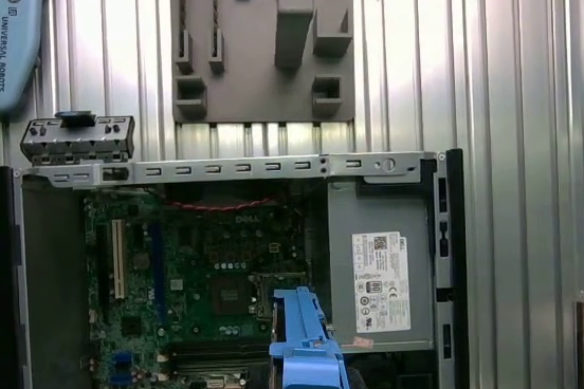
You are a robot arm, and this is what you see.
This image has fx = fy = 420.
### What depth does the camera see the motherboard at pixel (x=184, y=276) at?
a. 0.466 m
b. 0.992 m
a.

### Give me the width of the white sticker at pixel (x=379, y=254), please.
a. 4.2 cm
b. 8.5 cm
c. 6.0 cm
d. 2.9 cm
a.

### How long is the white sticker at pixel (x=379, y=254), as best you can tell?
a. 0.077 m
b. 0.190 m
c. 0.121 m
a.

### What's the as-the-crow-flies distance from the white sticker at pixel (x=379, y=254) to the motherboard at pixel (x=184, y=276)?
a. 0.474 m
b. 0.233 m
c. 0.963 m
b.

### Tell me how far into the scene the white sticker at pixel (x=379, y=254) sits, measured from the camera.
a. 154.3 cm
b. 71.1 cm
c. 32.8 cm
c.

